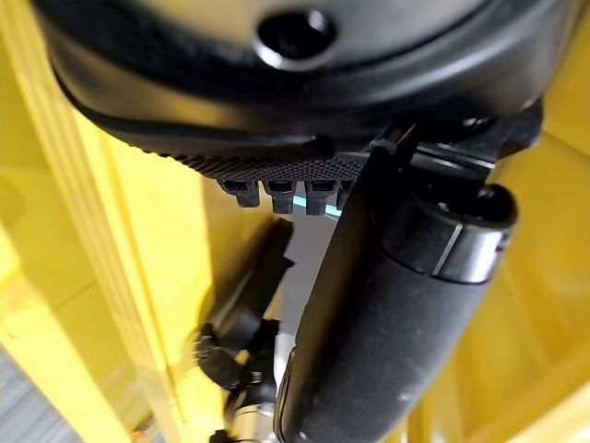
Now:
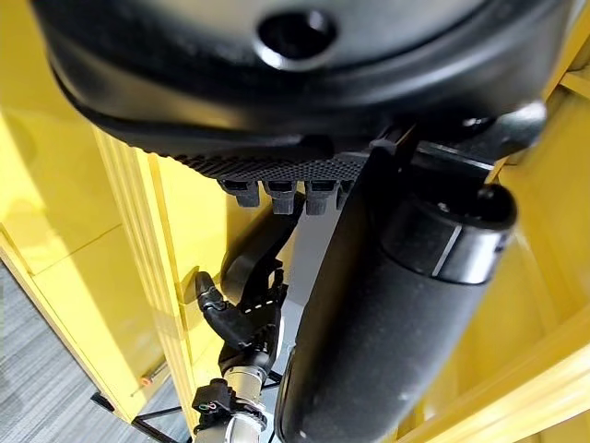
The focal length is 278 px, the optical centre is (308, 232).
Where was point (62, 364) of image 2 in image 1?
[49, 423]
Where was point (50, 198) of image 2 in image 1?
[28, 256]
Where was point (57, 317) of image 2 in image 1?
[40, 378]
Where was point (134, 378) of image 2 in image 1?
[125, 433]
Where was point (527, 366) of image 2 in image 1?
[526, 407]
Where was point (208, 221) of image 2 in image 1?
[191, 271]
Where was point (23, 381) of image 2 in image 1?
out of view
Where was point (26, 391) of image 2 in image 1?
out of view
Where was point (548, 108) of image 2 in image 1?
hidden
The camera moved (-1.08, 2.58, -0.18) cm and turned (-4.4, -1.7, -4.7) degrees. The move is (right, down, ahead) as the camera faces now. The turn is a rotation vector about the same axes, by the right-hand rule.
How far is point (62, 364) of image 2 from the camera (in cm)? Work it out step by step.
Match in image 1: (49, 423)
Lens distortion: small
Without the rotation = (49, 423) rotated by (4.4, 1.7, 4.7) degrees = (62, 369)
Shift in y = 369 - 364 = 5 px, too small to triangulate
Depth ≈ 84.7 cm
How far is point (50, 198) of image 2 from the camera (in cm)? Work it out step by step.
Match in image 1: (28, 256)
Lens distortion: small
Without the rotation = (28, 256) rotated by (4.4, 1.7, 4.7) degrees = (44, 212)
Shift in y = 212 - 198 = 14 px
Pixels from centre = 212 - 232 = -20 px
Depth = (focal length · move down - pixels from centre · move ahead) / shift = (278 · 2.58 - (-20) · (-0.18)) / 14 = (717.24 - 3.6) / 14 = 713.64 / 14 = 51.0 cm
